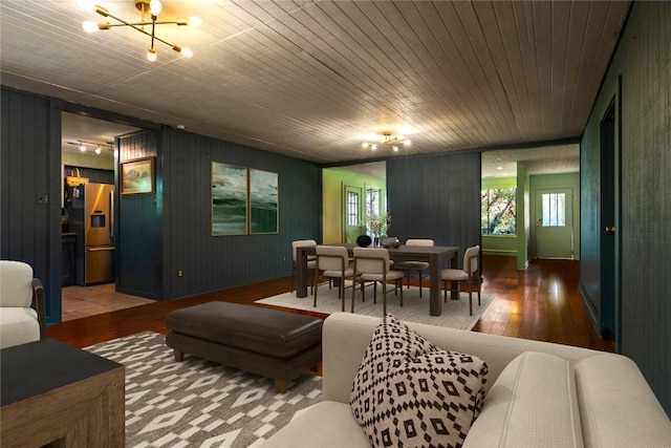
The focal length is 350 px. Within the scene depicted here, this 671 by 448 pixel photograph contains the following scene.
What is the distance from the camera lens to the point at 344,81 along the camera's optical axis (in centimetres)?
355

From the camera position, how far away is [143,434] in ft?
6.06

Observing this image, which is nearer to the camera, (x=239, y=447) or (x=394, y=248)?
(x=239, y=447)

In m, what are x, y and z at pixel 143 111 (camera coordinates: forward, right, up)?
(4.54, -2.49, 1.45)

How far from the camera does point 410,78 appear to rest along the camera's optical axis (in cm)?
343

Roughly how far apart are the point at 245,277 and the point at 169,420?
15.2ft

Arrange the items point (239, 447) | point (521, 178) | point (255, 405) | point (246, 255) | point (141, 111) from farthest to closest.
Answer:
1. point (521, 178)
2. point (246, 255)
3. point (141, 111)
4. point (255, 405)
5. point (239, 447)

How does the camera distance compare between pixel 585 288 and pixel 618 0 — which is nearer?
pixel 618 0

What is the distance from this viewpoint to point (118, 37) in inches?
105

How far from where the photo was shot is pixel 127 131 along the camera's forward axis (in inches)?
221

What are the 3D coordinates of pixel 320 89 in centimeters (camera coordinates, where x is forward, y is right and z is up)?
(378, -16, 145)

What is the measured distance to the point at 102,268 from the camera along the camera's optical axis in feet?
21.7

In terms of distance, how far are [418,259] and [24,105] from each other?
4.79 m

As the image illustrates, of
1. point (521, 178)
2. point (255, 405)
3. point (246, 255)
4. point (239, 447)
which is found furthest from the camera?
point (521, 178)

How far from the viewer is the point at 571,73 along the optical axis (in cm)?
335

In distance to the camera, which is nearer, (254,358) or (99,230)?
(254,358)

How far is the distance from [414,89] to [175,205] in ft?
12.7

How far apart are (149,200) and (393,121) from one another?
3903 mm

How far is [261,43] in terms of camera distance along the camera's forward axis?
2787 mm

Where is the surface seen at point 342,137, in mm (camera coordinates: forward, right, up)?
(5945, 116, 1460)

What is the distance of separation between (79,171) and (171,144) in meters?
3.22

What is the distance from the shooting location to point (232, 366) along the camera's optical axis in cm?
257

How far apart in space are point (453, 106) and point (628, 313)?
9.31ft
